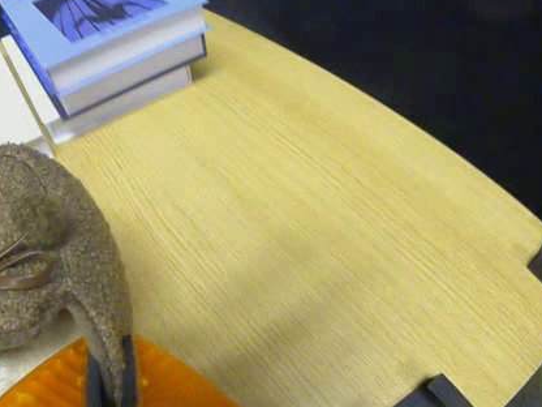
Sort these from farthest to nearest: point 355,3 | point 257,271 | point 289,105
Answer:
point 355,3 > point 289,105 > point 257,271

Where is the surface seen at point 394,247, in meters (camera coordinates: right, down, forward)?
(0.090, 0.036, 0.297)

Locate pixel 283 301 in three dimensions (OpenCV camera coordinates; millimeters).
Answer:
(11, 70, 264)

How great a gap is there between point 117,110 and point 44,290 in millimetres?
295

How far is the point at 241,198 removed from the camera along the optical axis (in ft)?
1.05

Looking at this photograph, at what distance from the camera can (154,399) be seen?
10.1 centimetres

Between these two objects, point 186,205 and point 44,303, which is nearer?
point 44,303

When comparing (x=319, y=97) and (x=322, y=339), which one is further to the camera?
(x=319, y=97)

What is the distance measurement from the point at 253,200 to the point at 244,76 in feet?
0.61

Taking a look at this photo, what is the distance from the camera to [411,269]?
0.938 ft

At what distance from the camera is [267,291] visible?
26.9 centimetres

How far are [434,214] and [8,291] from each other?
293mm

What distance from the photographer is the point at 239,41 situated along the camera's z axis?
48.0 centimetres

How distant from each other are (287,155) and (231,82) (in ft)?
0.43

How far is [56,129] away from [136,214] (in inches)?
5.25

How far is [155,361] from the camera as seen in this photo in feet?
0.40

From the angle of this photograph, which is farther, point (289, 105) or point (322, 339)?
point (289, 105)

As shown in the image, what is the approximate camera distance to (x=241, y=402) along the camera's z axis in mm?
216

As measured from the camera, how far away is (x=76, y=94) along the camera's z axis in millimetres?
322

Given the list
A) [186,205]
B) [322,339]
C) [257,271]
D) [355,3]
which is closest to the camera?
[322,339]

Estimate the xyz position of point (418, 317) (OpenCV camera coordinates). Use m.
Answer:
(0.102, 0.083, 0.260)

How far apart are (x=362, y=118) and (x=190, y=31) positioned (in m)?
0.18

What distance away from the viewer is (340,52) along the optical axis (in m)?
0.85
